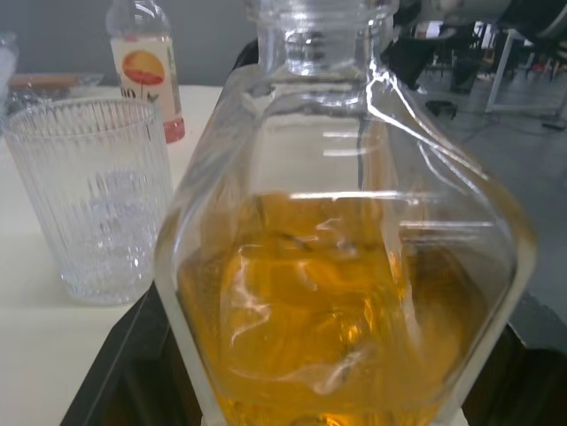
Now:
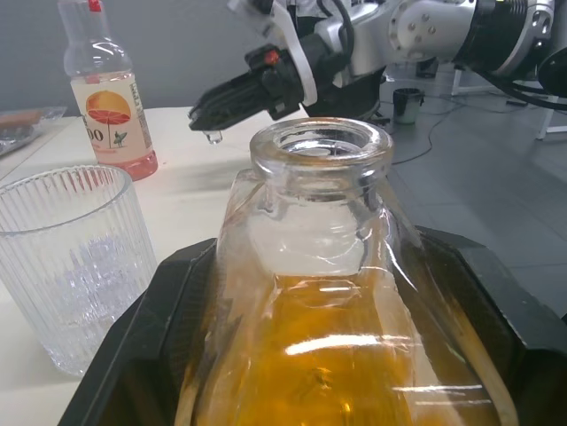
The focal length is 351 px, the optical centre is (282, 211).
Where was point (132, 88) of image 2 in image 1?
[168, 51]
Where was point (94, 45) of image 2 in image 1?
[136, 4]
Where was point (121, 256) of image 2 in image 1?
[144, 186]
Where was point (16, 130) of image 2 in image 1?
[54, 91]
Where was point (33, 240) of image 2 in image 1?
[61, 152]
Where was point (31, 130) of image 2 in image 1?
[68, 93]
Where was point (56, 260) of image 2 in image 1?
[80, 175]
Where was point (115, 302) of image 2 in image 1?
[134, 232]
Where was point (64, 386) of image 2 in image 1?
[73, 314]
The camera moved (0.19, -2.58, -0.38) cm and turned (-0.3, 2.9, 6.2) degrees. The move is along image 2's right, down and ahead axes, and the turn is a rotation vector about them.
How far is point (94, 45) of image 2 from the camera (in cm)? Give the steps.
Match in image 1: (136, 4)
Lens distortion: small
Without the rotation = (136, 4) rotated by (0.3, -2.9, -6.2) degrees = (92, 15)
Disparity in y = 15 - 45 = -30 px
Pixels from centre = 15 - 211 = -196 px
Depth = (focal length × move down - pixels from centre × move ahead) / disparity = (351 × (-2.58) - (-196) × (-0.38)) / (-30) = (-905.58 - 74.48) / (-30) = -980.06 / (-30) = 32.7 cm
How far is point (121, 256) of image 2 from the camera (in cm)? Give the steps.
Match in image 1: (144, 186)
Lens distortion: small
Without the rotation = (144, 186) rotated by (0.3, -2.9, -6.2) degrees = (121, 200)
Disparity in y = 200 - 256 = -56 px
Pixels from centre = 200 - 211 = -11 px
Depth = (focal length × move down - pixels from centre × move ahead) / disparity = (351 × (-2.58) - (-11) × (-0.38)) / (-56) = (-905.58 - 4.18) / (-56) = -909.76 / (-56) = 16.2 cm
